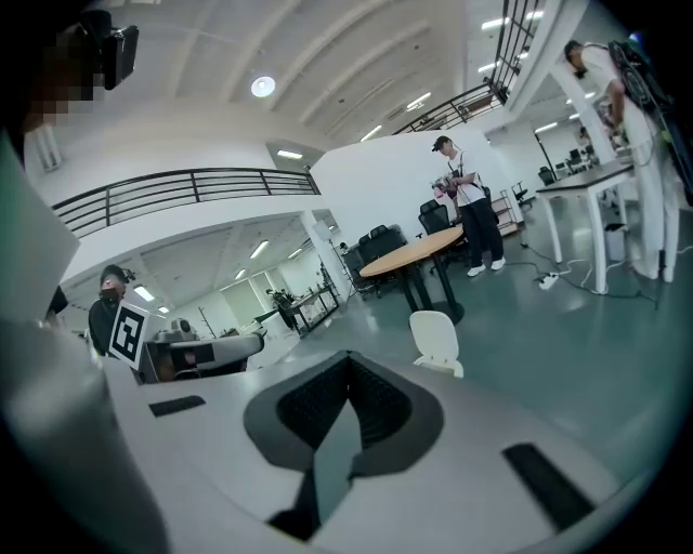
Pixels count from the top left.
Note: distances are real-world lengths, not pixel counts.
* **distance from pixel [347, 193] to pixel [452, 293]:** 3.30m.
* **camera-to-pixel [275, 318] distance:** 4.96m.
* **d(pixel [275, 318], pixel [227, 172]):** 4.23m.
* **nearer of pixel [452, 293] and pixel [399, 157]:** Pixel [452, 293].
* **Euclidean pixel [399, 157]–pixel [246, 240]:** 4.18m.
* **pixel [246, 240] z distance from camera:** 3.95m.
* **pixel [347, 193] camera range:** 3.69m.
